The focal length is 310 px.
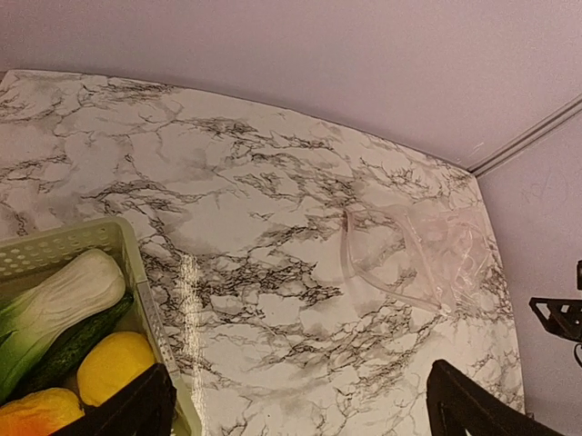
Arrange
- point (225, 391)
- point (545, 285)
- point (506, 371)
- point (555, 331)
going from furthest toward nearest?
point (545, 285), point (506, 371), point (555, 331), point (225, 391)

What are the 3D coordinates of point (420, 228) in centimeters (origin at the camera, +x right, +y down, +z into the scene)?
(24.0, 0.9, 56.3)

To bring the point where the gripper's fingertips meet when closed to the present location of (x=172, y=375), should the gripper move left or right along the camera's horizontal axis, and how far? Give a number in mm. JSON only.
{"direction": "left", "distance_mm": 102}

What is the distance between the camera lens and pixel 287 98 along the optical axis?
1.670ft

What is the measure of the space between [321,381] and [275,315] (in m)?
0.10

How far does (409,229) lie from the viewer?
21.43 inches

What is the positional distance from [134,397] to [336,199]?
1.440 feet

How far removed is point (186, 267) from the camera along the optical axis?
0.34 m

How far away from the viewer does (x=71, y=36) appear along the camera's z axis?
11.80 inches

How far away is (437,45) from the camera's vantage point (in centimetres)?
41.6

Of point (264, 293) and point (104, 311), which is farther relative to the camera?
point (264, 293)

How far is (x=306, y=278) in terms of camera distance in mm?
404

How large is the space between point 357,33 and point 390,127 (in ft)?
0.84

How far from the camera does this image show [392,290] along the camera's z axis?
46.7cm

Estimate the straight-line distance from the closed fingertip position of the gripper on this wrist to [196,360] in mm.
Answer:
252

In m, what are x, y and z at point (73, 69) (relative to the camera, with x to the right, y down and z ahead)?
(-0.351, -0.243, 0.351)

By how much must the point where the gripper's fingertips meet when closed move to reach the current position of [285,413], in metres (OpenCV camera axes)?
(-0.014, 0.172, 0.224)

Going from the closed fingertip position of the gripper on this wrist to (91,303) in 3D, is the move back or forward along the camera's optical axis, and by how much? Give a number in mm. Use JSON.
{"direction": "forward", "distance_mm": 143}

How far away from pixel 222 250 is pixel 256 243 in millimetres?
47

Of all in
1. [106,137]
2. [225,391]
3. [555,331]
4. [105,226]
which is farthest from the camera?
[555,331]

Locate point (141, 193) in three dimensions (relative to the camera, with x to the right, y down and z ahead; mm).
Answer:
(-190, -37, 341)

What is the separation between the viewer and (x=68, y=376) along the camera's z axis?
218 mm

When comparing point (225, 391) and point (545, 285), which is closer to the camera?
point (225, 391)

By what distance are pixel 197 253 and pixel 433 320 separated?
0.41 metres

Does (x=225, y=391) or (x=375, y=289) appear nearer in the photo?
(x=225, y=391)

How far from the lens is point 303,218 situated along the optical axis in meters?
0.44

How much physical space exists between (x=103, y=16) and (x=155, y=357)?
0.43m
